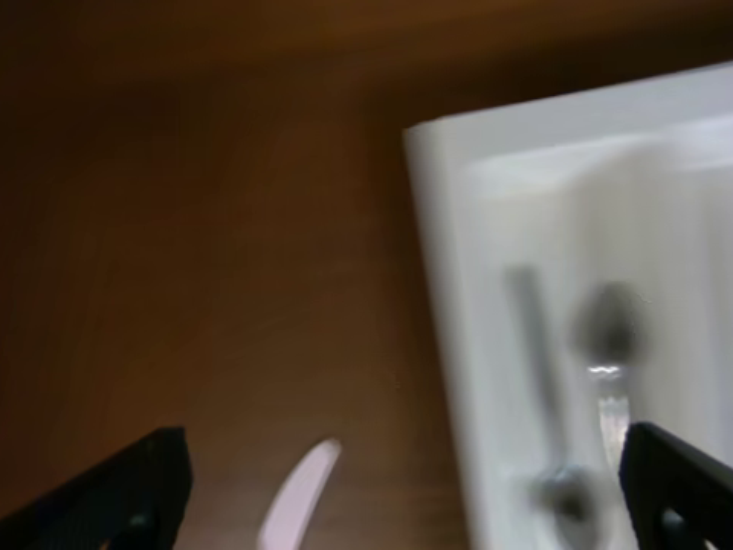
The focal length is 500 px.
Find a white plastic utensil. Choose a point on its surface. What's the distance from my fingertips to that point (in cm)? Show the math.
Where the fingertips would meet: at (404, 451), depth ≈ 9.5 cm
White plastic utensil: at (283, 527), depth ≈ 28.3 cm
Forward = object depth - fingertip depth = 28.3 - 9.5 = 18.8 cm
Right of the fingertips ≈ -7.1 cm
Down from the fingertips ≈ 11.1 cm
Distance = √(forward² + right² + down²) = √(18.8² + (-7.1)² + 11.1²) = 23.0 cm
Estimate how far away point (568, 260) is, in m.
0.25
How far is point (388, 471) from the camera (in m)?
0.27
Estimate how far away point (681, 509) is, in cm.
7.6
